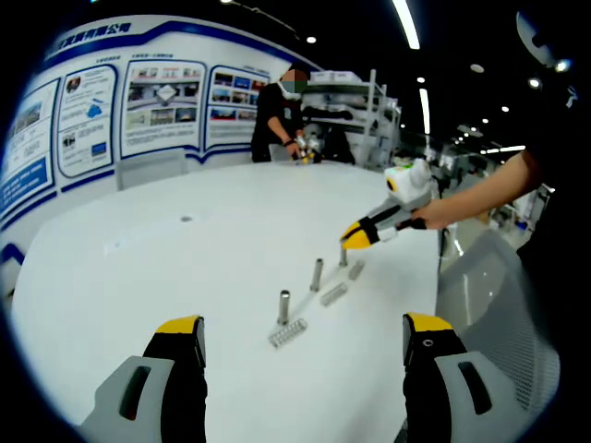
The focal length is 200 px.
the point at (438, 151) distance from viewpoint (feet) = 12.5
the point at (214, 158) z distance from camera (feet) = 7.2
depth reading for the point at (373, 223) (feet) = 1.1
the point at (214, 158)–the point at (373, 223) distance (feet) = 7.8
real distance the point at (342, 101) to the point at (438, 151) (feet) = 9.3
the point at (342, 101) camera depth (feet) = 10.3
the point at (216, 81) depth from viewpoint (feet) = 5.6
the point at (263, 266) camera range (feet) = 1.1
